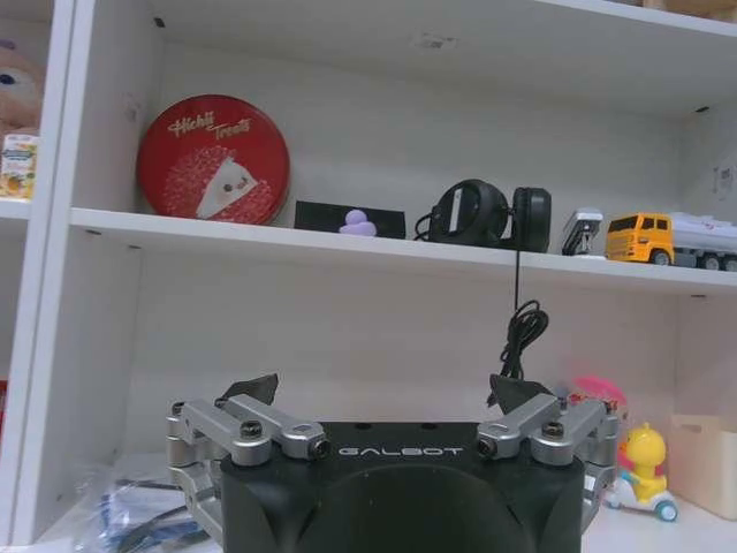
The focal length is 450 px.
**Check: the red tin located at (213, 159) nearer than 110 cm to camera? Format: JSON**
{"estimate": true}

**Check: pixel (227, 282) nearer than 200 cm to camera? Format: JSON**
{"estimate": true}

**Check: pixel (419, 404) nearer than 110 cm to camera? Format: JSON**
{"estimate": true}

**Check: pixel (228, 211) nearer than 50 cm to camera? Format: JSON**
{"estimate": false}

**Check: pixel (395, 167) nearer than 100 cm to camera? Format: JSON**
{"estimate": true}

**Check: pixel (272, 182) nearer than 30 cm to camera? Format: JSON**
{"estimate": false}

